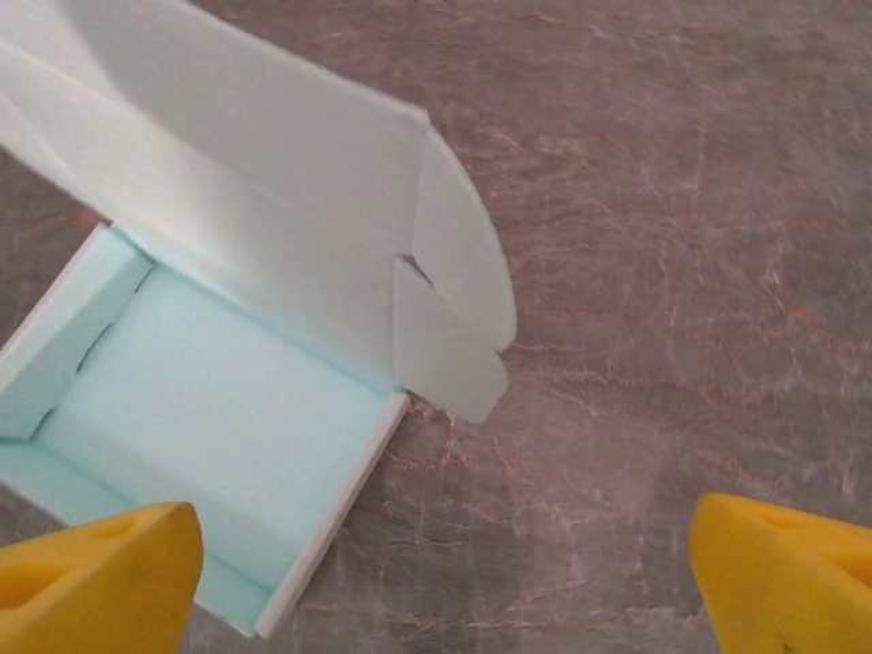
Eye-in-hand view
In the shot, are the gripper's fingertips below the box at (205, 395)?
Yes.
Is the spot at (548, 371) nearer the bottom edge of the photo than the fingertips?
No.
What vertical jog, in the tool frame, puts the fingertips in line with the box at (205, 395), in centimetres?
The gripper should go 6.7 centimetres down.
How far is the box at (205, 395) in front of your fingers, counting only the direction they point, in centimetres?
The box at (205, 395): 14.0 centimetres.
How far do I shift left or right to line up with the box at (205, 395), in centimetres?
Best guess: 11.1 centimetres left.
